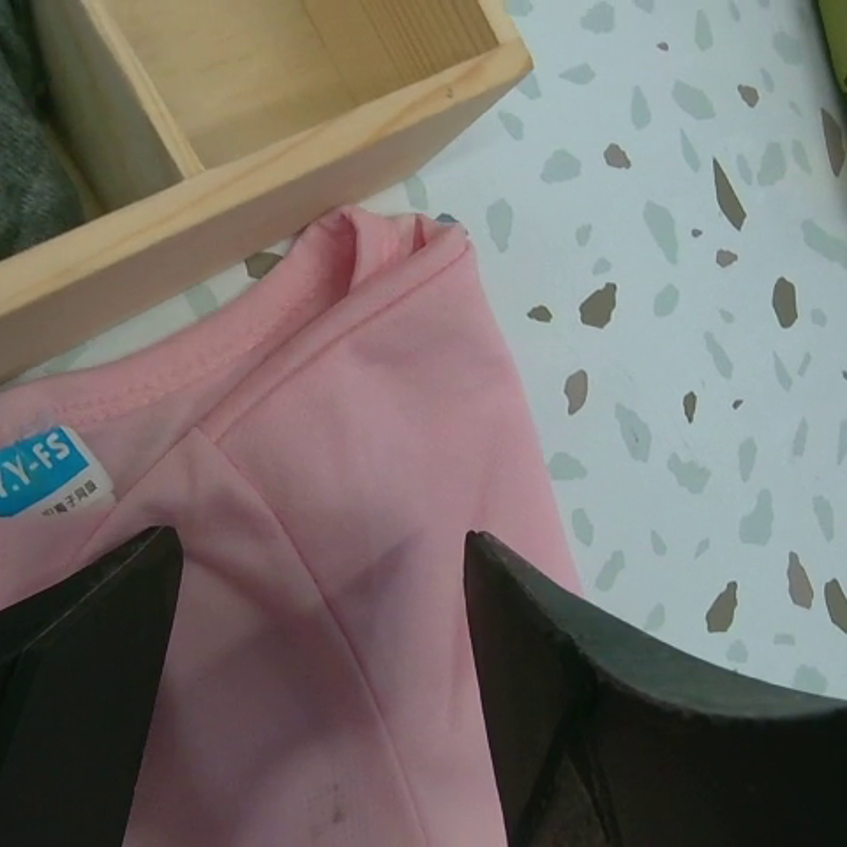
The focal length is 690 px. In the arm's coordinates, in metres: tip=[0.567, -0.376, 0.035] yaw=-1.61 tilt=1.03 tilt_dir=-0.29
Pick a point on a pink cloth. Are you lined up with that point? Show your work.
Pink cloth: pixel (323, 433)
Going straight down, the gripper lands at: (308, 542)
Offset right in the image ~ 0.002 m
Offset up in the image ~ 0.025 m
Image right, in the arm's axes = (cos(yaw), sin(yaw)) = (cos(-1.61), sin(-1.61)) = (-0.039, -0.999)
Image up, in the arm's axes = (-sin(yaw), cos(yaw)) = (0.999, -0.039)
Move = offset right * image right + offset up * image up = 0.002 * (-0.039, -0.999) + 0.025 * (0.999, -0.039) = (0.025, -0.003) m
New position = tip + move = (0.567, -0.376) + (0.025, -0.003) = (0.592, -0.379) m
Length of the move = sqrt(0.025**2 + (-0.003)**2) = 0.025 m
Lined up (within 0.02 m)? 0.025 >= 0.02, so no
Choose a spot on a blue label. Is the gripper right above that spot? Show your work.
Blue label: pixel (14, 477)
Going straight down, the gripper lands at: (308, 542)
Offset right in the image ~ -0.061 m
Offset up in the image ~ 0.014 m
Image right, in the arm's axes = (cos(yaw), sin(yaw)) = (cos(-1.61), sin(-1.61)) = (-0.039, -0.999)
Image up, in the arm's axes = (-sin(yaw), cos(yaw)) = (0.999, -0.039)
Move = offset right * image right + offset up * image up = -0.061 * (-0.039, -0.999) + 0.014 * (0.999, -0.039) = (0.016, 0.060) m
New position = tip + move = (0.567, -0.376) + (0.016, 0.060) = (0.583, -0.316) m
Length of the move = sqrt(0.016**2 + 0.060**2) = 0.062 m
Lined up (within 0.02 m)? 0.062 >= 0.02, so no
